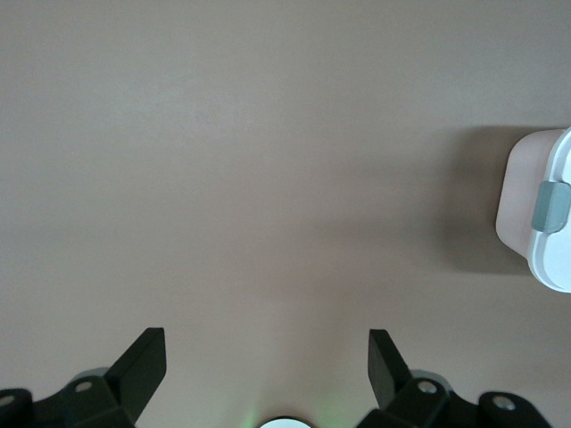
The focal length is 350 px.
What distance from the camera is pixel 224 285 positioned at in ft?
2.10

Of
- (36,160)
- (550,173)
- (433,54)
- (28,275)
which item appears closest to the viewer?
(550,173)

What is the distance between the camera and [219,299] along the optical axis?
0.65 metres

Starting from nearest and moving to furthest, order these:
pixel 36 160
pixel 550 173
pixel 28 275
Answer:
1. pixel 550 173
2. pixel 36 160
3. pixel 28 275

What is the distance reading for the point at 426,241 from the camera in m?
0.61

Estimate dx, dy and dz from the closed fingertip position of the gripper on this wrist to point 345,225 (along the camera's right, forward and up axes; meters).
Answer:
(0.111, 0.445, 0.049)

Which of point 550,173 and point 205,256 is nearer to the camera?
point 550,173

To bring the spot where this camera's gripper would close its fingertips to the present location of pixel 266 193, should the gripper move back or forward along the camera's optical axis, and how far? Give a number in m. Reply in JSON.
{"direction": "forward", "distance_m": 0.434}

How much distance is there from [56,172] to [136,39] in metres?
0.27

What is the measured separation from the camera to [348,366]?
677 mm

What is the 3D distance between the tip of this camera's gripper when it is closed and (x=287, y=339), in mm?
529

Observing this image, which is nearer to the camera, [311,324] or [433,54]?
[433,54]

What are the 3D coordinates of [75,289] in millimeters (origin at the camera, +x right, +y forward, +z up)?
(-403, 649, -135)

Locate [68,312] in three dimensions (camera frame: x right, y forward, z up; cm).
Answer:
(-42.4, 66.1, -18.3)

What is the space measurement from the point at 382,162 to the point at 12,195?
651mm

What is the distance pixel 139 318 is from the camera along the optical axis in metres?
0.66

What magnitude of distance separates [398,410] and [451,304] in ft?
2.04

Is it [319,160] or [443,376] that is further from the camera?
[443,376]

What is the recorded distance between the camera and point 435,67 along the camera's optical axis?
21.45 inches

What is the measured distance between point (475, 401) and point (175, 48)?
839 millimetres

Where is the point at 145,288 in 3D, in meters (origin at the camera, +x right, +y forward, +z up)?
(-0.267, 0.645, -0.132)

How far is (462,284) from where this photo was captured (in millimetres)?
631

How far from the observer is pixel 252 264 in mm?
629

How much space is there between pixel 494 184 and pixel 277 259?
0.40 m

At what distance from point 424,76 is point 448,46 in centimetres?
5.5

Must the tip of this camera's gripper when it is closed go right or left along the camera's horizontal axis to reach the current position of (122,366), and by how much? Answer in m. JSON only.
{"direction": "left", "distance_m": 0.047}

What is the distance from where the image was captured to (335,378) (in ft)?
2.24
